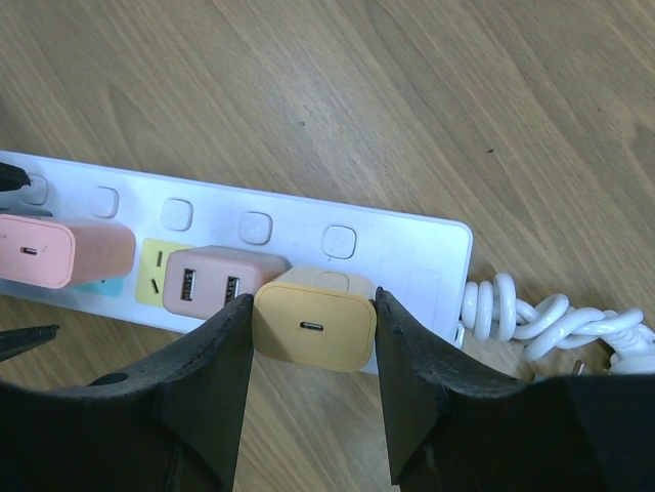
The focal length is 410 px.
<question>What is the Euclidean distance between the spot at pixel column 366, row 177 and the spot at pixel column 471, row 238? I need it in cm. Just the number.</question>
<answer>6.5</answer>
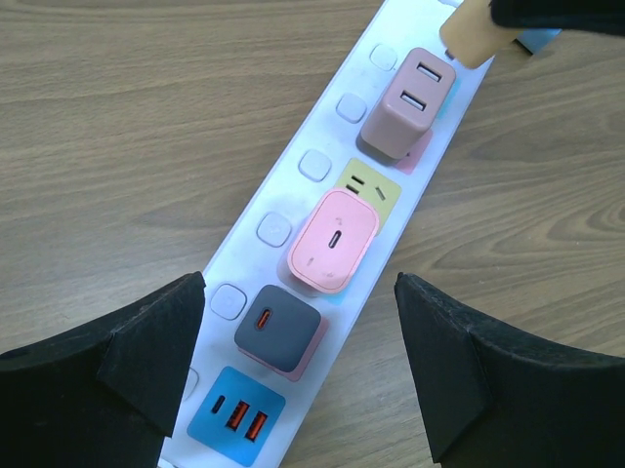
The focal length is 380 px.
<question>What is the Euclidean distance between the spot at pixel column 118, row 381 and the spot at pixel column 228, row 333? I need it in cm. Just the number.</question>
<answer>9.1</answer>
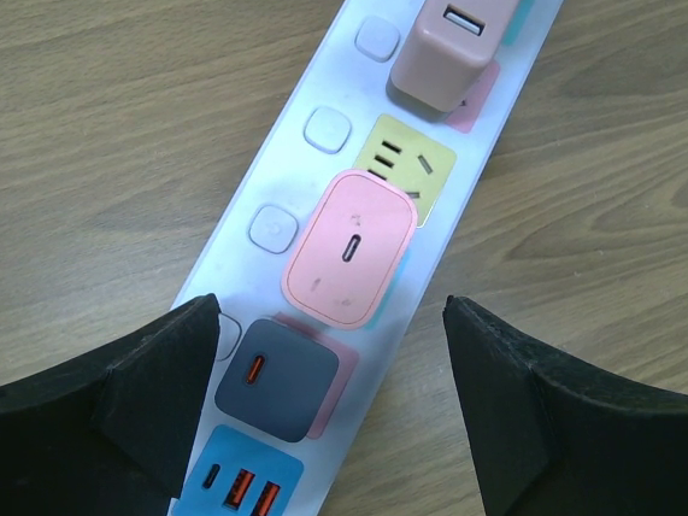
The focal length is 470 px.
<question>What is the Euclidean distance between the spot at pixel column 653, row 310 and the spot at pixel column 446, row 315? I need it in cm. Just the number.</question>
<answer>12.8</answer>
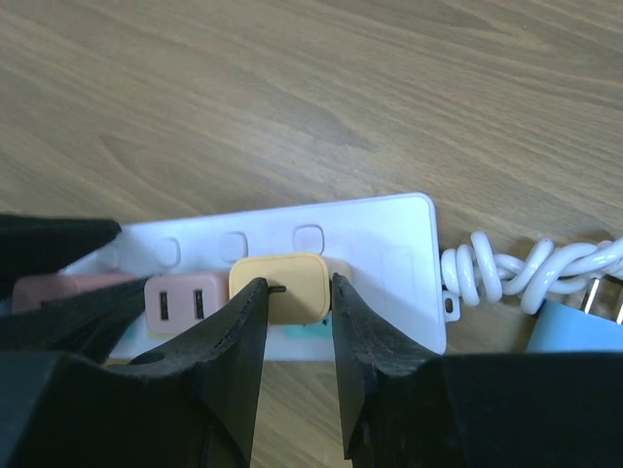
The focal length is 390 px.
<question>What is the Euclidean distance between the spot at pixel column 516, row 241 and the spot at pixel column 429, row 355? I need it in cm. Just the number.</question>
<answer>14.2</answer>
